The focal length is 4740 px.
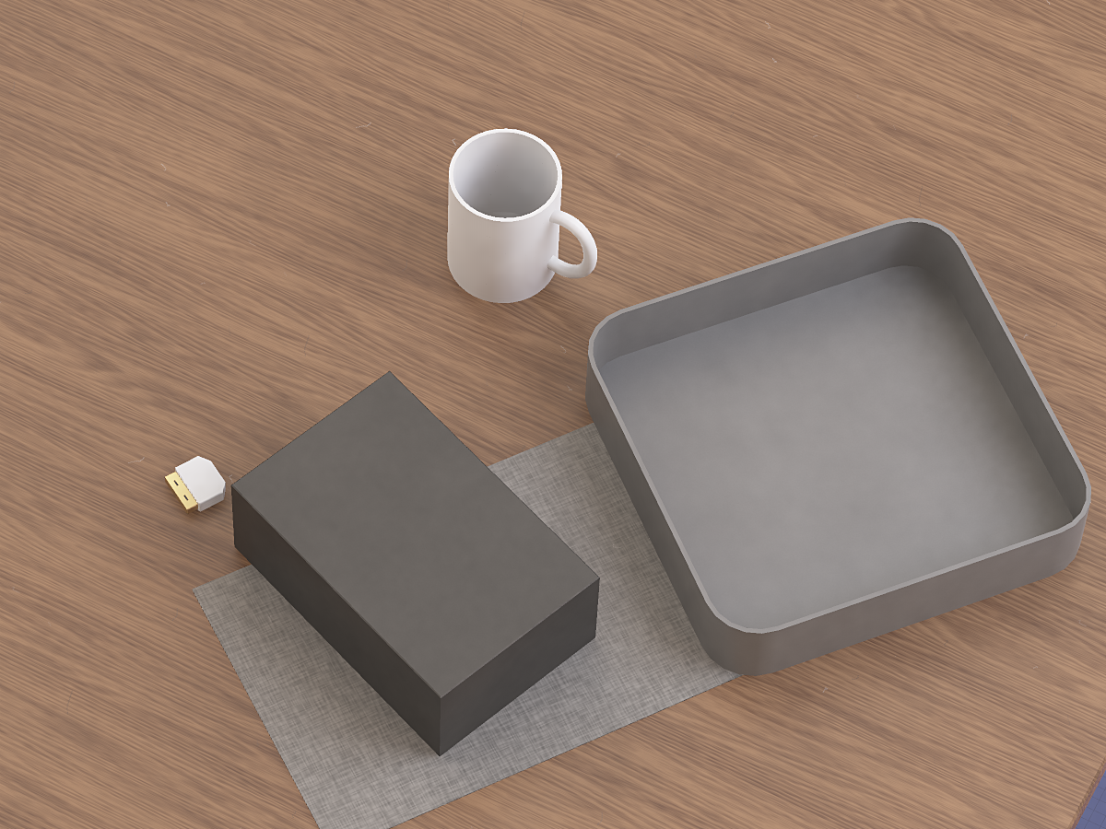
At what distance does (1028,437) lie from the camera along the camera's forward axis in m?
3.375

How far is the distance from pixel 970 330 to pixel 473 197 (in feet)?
1.222

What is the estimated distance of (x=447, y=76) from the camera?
3.534 meters

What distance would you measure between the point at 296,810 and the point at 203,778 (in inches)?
2.67

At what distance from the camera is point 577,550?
331.9 centimetres

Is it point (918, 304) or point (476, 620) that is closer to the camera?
point (476, 620)

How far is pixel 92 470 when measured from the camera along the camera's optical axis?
10.970 feet

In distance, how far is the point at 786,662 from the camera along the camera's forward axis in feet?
10.717

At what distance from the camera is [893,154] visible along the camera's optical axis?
3.508 meters

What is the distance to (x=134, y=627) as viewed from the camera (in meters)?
3.277

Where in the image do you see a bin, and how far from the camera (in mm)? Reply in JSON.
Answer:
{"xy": [835, 445], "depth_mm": 3367}

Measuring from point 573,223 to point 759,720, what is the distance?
1.257ft

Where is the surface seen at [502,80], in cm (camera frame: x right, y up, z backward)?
(-3.7, 24.9, -353.4)

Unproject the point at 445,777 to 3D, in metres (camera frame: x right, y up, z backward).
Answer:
(-0.073, -0.247, -3.220)

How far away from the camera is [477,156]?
3397mm

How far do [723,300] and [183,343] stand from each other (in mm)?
388

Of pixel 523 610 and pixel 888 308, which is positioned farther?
pixel 888 308

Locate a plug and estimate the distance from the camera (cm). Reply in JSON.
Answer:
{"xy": [196, 484], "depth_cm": 332.6}

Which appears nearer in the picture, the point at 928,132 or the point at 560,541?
the point at 560,541
